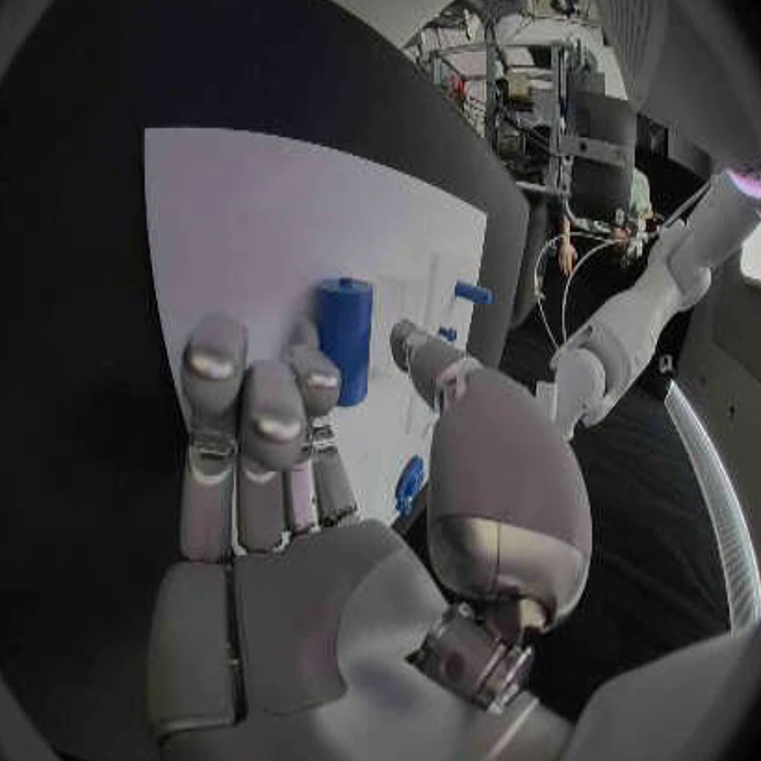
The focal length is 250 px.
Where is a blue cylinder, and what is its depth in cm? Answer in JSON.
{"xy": [344, 305], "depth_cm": 12.6}
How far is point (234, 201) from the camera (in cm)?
9.5
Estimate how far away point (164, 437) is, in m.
0.103
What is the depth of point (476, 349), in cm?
44.3
